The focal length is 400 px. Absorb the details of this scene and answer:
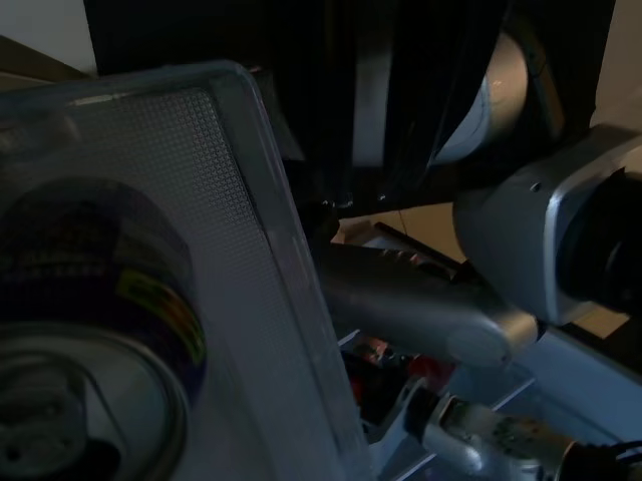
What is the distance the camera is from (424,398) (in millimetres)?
429

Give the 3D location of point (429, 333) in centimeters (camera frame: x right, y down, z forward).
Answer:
(10.7, 8.1, 38.7)

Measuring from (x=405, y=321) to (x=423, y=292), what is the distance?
0.035m

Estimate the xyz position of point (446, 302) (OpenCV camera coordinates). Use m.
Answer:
(0.120, 0.050, 0.376)

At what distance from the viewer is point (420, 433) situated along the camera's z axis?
16.50 inches

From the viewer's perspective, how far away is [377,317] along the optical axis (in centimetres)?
42.4

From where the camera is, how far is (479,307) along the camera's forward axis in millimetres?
352

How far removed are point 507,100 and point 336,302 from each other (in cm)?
28.9

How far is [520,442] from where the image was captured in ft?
1.246

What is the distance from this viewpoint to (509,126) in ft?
0.753

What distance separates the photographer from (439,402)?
423mm

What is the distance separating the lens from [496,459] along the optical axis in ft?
1.257

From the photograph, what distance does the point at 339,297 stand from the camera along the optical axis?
1.488ft

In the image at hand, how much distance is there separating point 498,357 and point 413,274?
0.370ft

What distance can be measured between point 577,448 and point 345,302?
0.858 ft

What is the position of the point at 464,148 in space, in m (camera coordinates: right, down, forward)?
(0.085, -0.059, 0.233)

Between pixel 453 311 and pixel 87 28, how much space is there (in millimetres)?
635
